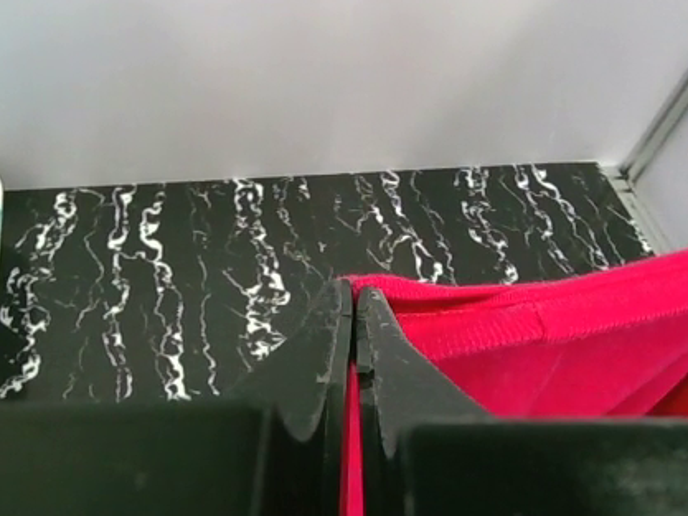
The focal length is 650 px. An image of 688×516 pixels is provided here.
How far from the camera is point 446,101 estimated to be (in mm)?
878

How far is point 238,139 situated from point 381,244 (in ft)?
0.79

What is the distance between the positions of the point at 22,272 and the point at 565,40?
2.446 ft

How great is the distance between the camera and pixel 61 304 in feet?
2.48

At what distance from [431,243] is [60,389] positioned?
19.57 inches

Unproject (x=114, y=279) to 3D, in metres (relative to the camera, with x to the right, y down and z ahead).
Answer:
(-0.277, 0.025, 0.788)

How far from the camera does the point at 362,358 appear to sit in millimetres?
100

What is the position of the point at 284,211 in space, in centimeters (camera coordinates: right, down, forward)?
(-8.2, -6.5, 89.3)

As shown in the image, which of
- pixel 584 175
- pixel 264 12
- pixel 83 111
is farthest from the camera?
pixel 584 175

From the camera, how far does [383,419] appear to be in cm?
7.5

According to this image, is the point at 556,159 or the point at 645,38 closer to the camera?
the point at 645,38

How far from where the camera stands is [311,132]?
0.87 meters

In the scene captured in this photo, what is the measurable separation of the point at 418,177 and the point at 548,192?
0.21 meters

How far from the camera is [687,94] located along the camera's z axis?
94.2 centimetres

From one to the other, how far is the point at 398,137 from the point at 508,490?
2.981 ft

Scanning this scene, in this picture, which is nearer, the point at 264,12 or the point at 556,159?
the point at 264,12

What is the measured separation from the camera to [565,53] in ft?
2.80

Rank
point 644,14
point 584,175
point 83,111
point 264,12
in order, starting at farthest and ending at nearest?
1. point 584,175
2. point 644,14
3. point 83,111
4. point 264,12

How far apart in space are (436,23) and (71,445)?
2.629 ft

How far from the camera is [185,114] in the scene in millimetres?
798

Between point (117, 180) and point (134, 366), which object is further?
point (117, 180)

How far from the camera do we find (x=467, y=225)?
0.93 m

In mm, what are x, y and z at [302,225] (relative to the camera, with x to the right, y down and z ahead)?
(-56, -46, 884)
